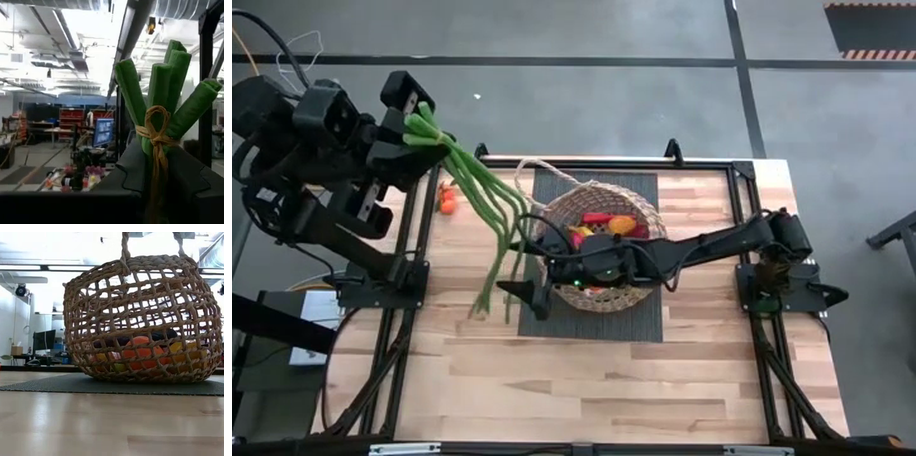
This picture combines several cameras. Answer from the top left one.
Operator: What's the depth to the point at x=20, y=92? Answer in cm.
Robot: 650.2 cm
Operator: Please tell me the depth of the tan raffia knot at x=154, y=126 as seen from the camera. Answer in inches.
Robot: 3.6 in
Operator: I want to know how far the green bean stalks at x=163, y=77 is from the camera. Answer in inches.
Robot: 3.5 in
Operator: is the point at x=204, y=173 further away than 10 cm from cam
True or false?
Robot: false
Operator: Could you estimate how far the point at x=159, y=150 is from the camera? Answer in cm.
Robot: 8.8 cm
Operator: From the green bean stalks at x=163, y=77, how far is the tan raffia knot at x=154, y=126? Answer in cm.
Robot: 2.1 cm
